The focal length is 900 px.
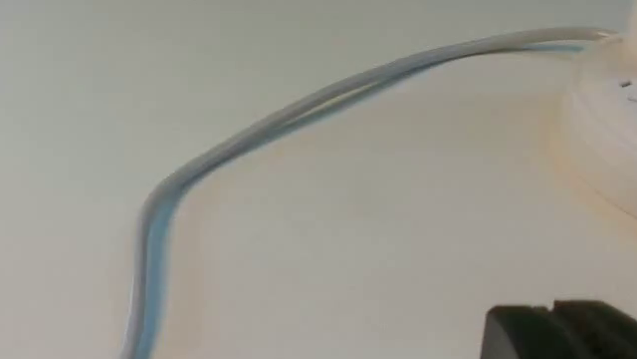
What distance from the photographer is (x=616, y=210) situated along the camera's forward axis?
1.226 ft

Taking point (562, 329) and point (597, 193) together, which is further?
point (597, 193)

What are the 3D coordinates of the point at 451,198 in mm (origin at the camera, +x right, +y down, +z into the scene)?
(53, 8, 375)

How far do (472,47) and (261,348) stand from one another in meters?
0.22

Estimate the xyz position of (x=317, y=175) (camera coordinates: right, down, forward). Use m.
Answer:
(-0.001, -0.002, 0.382)

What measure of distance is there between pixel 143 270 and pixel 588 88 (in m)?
0.20

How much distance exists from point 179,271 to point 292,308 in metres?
0.04

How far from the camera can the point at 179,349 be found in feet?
1.00

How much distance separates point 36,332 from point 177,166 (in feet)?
0.34

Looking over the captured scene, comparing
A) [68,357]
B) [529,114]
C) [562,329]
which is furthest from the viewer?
[529,114]

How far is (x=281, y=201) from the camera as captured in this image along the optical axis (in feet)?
1.20

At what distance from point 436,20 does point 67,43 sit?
197 millimetres

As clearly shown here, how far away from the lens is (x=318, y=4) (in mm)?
499

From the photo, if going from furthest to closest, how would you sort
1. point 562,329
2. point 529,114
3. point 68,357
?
point 529,114 → point 68,357 → point 562,329

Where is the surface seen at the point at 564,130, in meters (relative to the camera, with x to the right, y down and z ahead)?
(0.101, -0.021, 0.388)

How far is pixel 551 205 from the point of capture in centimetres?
37.4

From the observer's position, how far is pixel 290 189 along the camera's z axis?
1.222 ft

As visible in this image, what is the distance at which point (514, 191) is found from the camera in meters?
0.38

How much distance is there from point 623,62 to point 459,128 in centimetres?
7.3

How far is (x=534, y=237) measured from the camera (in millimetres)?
359

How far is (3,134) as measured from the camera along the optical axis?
15.36 inches

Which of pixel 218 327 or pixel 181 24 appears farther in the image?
pixel 181 24

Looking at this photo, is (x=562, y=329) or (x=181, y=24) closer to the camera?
(x=562, y=329)
